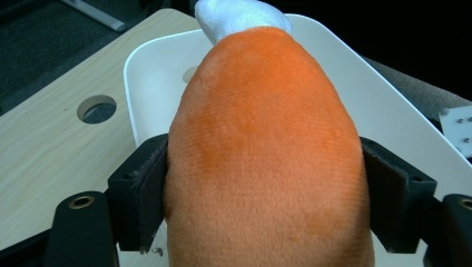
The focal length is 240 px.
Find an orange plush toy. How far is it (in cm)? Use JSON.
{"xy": [266, 198], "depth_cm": 6.3}
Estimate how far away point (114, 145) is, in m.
0.297
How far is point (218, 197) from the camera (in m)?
0.065
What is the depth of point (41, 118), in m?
0.306
